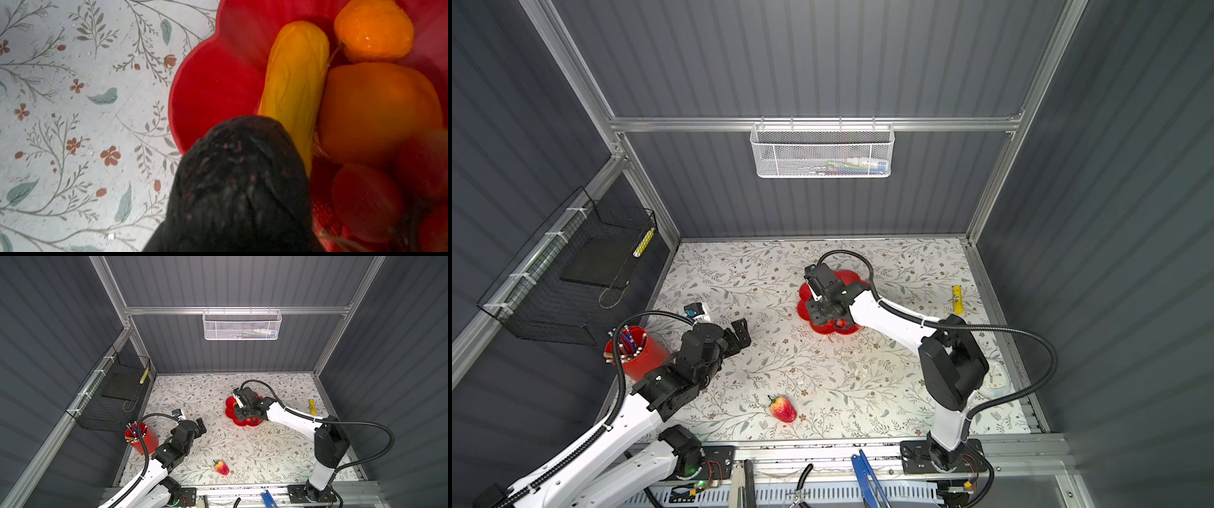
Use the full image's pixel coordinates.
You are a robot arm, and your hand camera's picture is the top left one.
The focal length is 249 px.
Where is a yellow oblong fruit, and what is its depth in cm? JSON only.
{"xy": [296, 73], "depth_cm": 17.4}
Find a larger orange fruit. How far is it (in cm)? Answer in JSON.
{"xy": [380, 110], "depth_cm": 14.4}
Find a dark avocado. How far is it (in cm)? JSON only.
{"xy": [238, 196], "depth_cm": 6.6}
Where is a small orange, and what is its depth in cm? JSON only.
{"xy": [372, 27], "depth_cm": 16.4}
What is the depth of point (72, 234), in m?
0.211
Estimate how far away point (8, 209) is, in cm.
21.6
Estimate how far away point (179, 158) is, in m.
0.215
